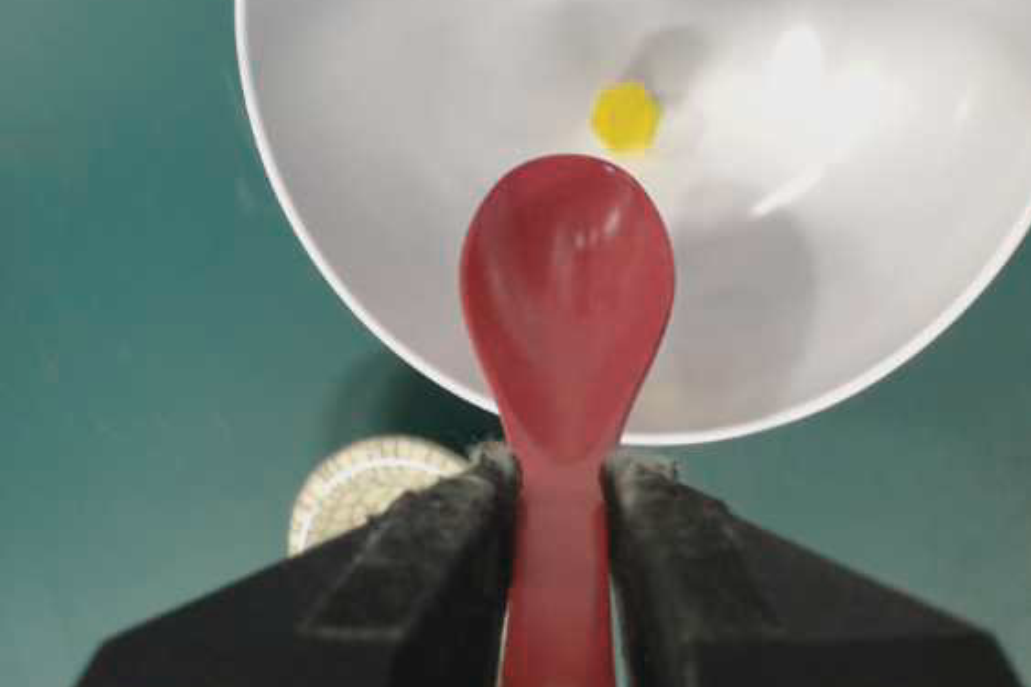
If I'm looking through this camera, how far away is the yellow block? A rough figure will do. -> Approximately 25 cm.
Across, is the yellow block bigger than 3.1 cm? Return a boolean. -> False
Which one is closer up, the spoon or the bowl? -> The spoon.
